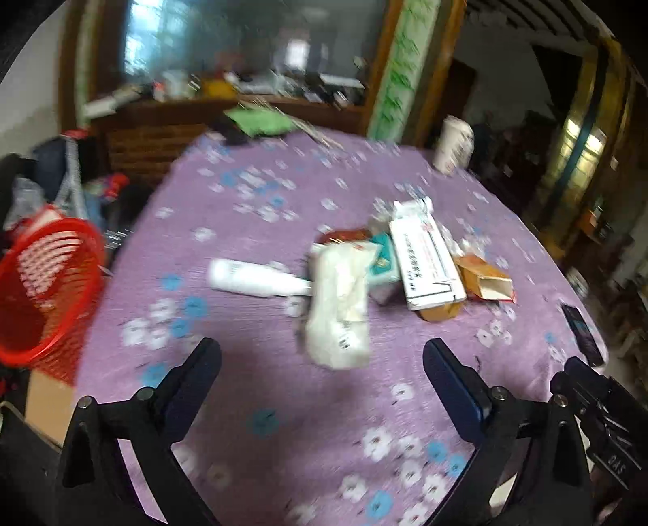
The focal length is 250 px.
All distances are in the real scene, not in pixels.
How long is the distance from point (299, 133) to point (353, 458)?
733mm

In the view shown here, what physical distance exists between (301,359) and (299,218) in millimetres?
206

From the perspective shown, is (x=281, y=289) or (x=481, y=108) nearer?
(x=281, y=289)

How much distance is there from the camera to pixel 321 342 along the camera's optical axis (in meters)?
0.18

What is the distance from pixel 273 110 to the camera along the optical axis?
56.5cm

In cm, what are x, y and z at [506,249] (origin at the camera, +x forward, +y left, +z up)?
(42.6, -39.3, 4.3)

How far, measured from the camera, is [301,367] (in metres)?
0.20

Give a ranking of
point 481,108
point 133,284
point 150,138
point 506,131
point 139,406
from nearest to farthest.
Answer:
point 139,406
point 133,284
point 150,138
point 506,131
point 481,108

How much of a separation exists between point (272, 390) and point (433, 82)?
113.6cm

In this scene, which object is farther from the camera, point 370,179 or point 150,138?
point 150,138

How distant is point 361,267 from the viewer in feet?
0.71

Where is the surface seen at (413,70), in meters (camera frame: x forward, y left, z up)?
(0.793, -0.406, 0.888)

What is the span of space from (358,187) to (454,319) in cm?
30.4

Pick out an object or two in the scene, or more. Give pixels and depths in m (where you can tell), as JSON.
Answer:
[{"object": "red basket", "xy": [45, 283]}, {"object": "white wrapper", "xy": [340, 308], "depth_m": 0.190}]

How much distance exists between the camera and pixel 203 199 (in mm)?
335

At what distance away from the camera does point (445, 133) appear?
2.028ft

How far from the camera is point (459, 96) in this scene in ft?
10.67

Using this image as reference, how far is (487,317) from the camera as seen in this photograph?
0.28 m
